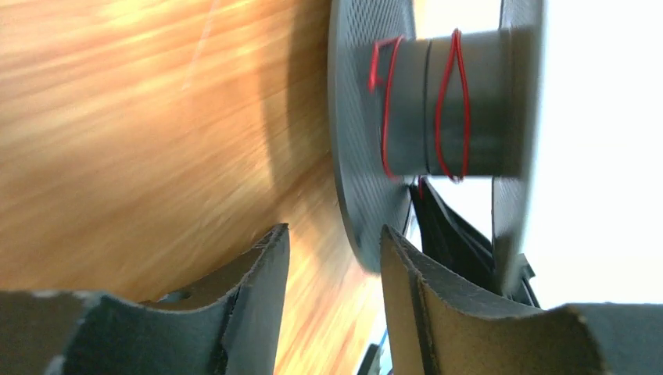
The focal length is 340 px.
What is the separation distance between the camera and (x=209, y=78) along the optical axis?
93 millimetres

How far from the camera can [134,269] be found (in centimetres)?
8.4

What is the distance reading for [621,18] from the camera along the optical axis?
0.992 feet

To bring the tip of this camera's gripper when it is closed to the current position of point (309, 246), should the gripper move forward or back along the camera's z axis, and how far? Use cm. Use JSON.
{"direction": "forward", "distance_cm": 2.5}

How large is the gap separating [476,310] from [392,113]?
134 millimetres

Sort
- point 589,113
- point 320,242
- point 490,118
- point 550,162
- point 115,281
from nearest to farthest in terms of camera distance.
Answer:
point 115,281
point 490,118
point 320,242
point 589,113
point 550,162

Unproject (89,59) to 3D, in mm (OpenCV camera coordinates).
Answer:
(-48, -25, 65)

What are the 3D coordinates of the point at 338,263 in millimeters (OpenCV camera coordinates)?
(0, 47, 220)

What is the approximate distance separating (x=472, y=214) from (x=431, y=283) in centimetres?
40.3

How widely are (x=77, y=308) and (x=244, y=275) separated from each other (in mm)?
56

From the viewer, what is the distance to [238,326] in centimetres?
7.1

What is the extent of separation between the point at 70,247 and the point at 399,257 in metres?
0.083

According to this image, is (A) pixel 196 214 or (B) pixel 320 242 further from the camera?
(B) pixel 320 242

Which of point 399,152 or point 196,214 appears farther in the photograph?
point 399,152

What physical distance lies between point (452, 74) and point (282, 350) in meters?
0.163

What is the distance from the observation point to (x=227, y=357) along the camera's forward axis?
0.212 feet

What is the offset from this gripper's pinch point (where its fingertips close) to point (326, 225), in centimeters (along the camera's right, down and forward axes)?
(-0.5, 0.2, 4.0)

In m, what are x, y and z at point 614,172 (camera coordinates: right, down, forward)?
(0.311, -0.021, 0.376)

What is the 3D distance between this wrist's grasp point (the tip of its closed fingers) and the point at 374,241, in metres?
0.048

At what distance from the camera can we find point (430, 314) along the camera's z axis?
7.1 cm

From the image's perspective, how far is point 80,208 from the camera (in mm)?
69

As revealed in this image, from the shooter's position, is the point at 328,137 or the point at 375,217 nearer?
the point at 328,137

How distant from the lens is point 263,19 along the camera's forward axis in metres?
0.108

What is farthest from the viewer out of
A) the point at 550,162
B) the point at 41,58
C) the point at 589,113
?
the point at 550,162

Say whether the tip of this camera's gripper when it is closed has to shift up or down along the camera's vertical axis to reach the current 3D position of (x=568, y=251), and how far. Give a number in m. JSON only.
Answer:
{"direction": "down", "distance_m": 0.064}

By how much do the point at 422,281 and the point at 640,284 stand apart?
1.718 ft

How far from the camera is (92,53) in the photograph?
6.5 cm
